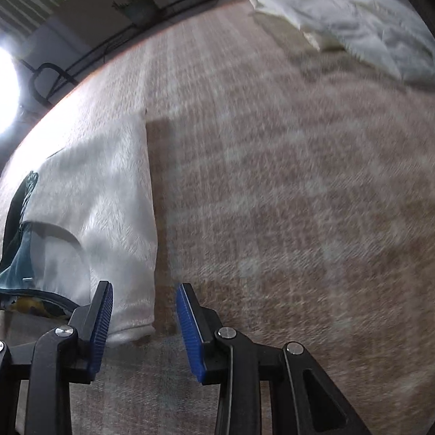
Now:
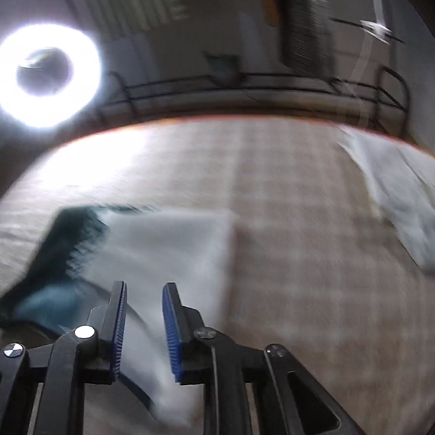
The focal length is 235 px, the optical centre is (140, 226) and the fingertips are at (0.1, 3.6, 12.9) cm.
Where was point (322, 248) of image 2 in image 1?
[256, 98]
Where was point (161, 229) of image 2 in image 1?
[80, 152]
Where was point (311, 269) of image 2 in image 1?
[248, 123]
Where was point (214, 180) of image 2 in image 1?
[129, 97]
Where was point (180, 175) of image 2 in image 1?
[102, 109]
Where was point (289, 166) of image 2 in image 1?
[200, 48]
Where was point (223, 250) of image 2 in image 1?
[133, 140]
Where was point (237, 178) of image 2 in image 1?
[149, 84]
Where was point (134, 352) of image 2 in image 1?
[73, 279]
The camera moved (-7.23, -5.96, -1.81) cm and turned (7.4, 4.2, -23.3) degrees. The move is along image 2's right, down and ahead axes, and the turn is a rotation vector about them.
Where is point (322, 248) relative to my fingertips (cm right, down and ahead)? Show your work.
Same point in image 1: (256, 98)
Lens distortion: too large to triangulate
Depth: about 17.7 cm
Right of the camera: about 17.7 cm
Down from the camera: about 2.2 cm
From the fingertips = (right, down, depth) - fingertips = (17.7, 2.2, 17.7) - (0.1, 3.6, 12.9) = (17.6, -1.4, 4.8) cm
Would closing now pinch that exact spot? no
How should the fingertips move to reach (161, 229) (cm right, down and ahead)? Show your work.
Same point in image 1: (80, 152)
Lens distortion: small
With the camera's turn undone = (80, 152) rotated by (-7.4, -4.2, 23.3) degrees = (92, 162)
Disparity in x = 92 - 161 = -69 px
Pixels from centre = 92 - 140 = -48 px
Depth = (focal length * move right - pixels from centre * move ahead) / disparity = (235 * (-7.23) - (-48) * (-1.81)) / (-69) = (-1699.05 - 86.88) / (-69) = -1785.93 / (-69) = 25.9 cm
Right of the camera = (x - centre x) * depth / focal length = (161 - 140) * 25.9 / 235 = 2.3 cm
Down from the camera = (y - centre y) * depth / focal length = (229 - 226) * 25.9 / 235 = 0.3 cm
From the fingertips = (right, down, depth) - fingertips = (2.3, 0.3, 25.9) - (0.1, 3.6, 12.9) = (2.2, -3.3, 13.0) cm
Would closing now pinch that exact spot? no
